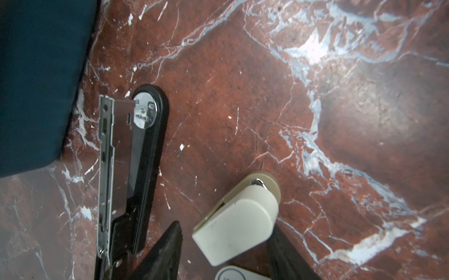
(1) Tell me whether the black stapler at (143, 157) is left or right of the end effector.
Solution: Left.
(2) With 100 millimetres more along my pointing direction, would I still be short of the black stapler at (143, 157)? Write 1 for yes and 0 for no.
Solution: 0
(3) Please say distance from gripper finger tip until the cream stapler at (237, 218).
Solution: 2.1 centimetres.
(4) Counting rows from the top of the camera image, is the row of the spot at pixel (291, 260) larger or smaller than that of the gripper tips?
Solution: Larger.
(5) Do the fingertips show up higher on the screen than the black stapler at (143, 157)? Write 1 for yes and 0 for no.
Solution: 0.
